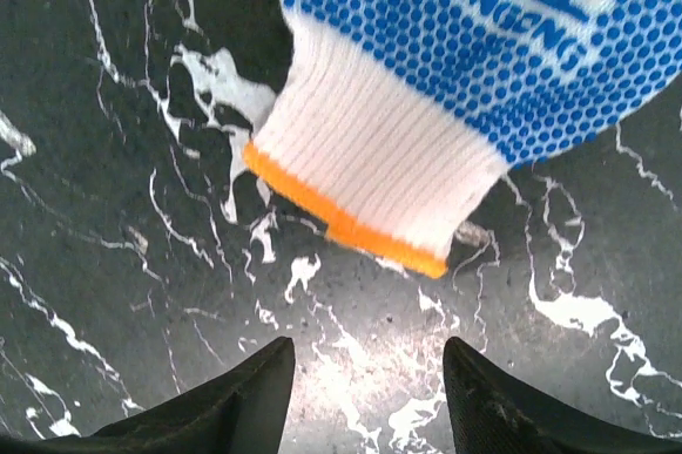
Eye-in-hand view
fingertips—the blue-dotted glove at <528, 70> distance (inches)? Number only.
3.7
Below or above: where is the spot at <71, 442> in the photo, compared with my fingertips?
below
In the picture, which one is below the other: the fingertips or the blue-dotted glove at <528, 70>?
the fingertips
